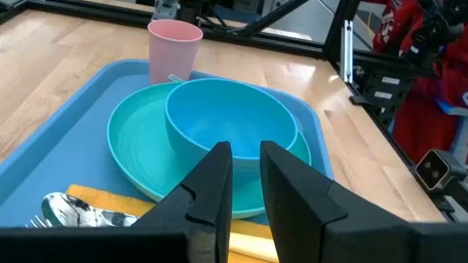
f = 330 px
### what correction lines the end effector up with the tray at (35, 161)? horizontal and vertical
[A] left 21.0 cm; up 14.4 cm
[B] right 21.0 cm; up 14.4 cm
[C] right 21.0 cm; down 14.4 cm
[D] left 21.0 cm; down 14.4 cm
[D]

### Would the tray at (35, 161) remain out ahead of the end effector after it moves 10 cm forward?
[A] No
[B] Yes
[B]

